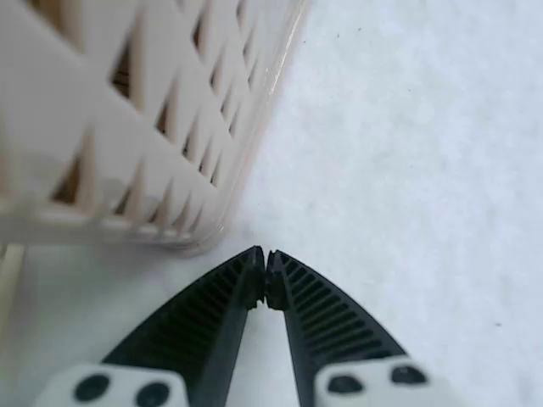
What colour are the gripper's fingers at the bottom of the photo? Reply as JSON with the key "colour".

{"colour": "black"}

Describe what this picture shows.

A robot gripper with dark ribbed fingers is held over a pale surface, close to the corner of a light-coloured plastic basket with triangular openings.

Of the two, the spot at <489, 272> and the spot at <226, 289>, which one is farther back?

the spot at <489, 272>

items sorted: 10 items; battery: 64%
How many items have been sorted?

10 items have been sorted.

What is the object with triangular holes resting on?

It is resting on a white, lightly speckled surface.

